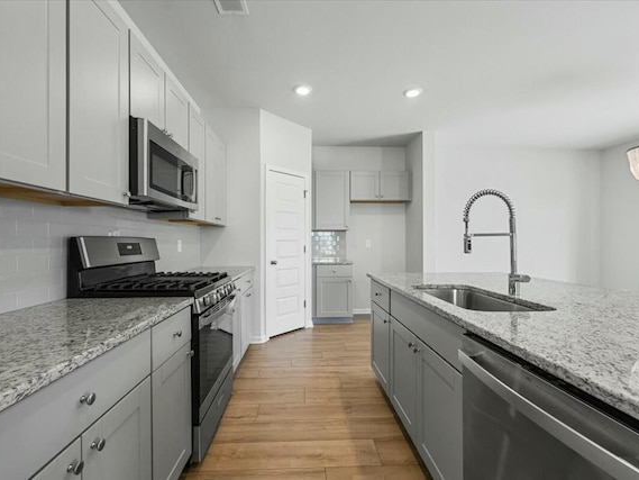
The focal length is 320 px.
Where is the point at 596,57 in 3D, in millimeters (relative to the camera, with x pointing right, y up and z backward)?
(2366, 1554, -2770)

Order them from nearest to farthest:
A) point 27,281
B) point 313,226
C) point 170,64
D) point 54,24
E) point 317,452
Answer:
point 54,24
point 27,281
point 317,452
point 170,64
point 313,226

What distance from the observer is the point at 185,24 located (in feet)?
7.38

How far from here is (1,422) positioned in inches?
23.0

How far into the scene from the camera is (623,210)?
5127mm

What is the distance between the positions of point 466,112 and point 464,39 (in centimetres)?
162

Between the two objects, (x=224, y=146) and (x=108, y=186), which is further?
(x=224, y=146)

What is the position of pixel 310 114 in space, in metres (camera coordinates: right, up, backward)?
(-0.12, 1.56, -3.93)

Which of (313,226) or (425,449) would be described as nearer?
(425,449)

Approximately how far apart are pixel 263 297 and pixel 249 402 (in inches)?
58.0

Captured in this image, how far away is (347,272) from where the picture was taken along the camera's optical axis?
4640mm

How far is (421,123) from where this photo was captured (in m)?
4.30

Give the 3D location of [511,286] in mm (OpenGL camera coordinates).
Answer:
(957, -230, -1610)

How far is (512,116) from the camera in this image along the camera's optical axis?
408 centimetres

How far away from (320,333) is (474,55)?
3352 millimetres

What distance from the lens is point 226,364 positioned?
217cm

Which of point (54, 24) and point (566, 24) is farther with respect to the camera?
point (566, 24)

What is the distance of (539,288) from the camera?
1.76 meters

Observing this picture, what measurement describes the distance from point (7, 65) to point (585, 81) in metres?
4.33

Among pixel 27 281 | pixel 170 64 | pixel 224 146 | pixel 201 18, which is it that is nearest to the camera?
pixel 27 281

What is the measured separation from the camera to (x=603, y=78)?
10.2ft

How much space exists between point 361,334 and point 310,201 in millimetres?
1864

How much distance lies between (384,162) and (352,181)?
0.78m
